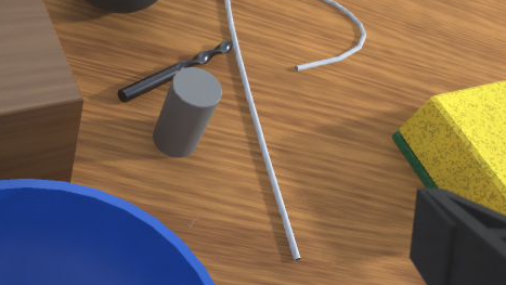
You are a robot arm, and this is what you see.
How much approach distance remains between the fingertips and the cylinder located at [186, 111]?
8.8 centimeters.
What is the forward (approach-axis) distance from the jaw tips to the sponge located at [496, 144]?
12.8 centimeters.
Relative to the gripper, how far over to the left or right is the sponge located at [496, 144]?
Right by 13.8 centimeters.
